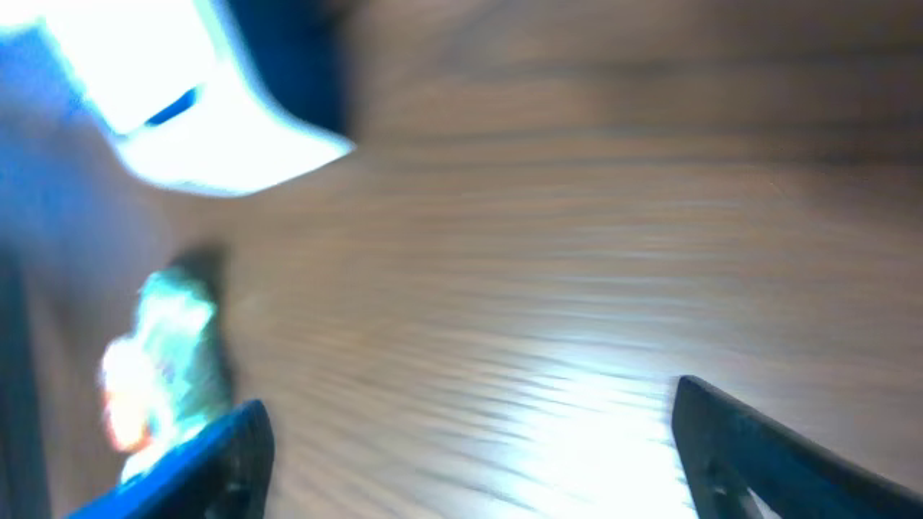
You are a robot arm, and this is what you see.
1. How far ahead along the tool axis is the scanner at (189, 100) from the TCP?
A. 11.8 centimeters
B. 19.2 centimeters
A.
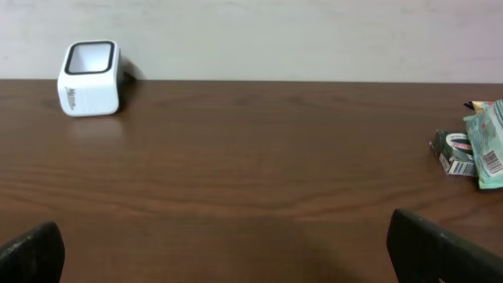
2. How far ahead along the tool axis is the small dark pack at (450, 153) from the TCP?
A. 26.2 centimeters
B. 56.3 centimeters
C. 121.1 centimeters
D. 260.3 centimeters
A.
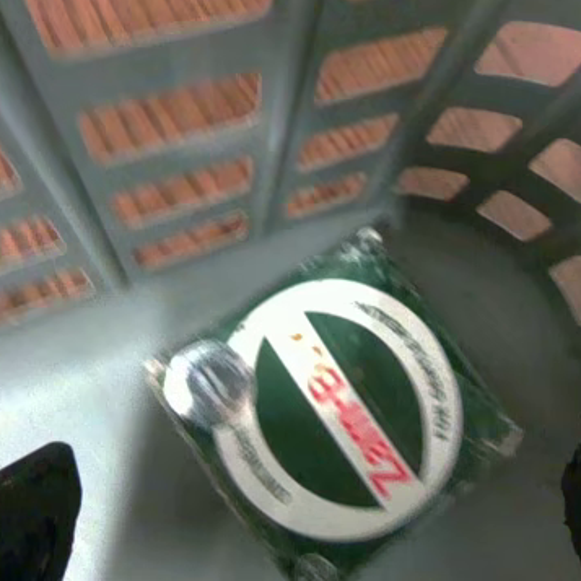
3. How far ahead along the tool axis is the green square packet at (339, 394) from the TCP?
2.8 centimeters.
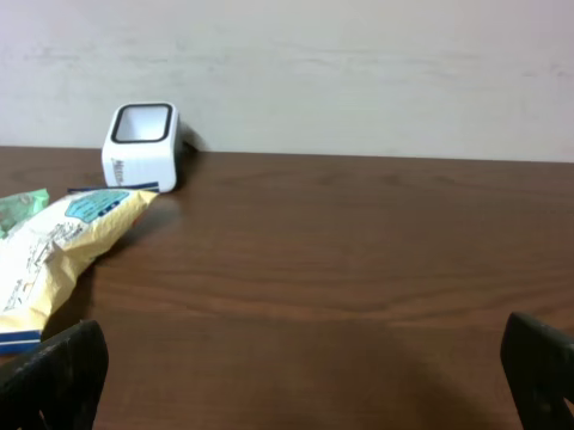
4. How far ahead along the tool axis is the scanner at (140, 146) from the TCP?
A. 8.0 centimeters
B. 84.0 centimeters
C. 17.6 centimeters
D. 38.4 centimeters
D.
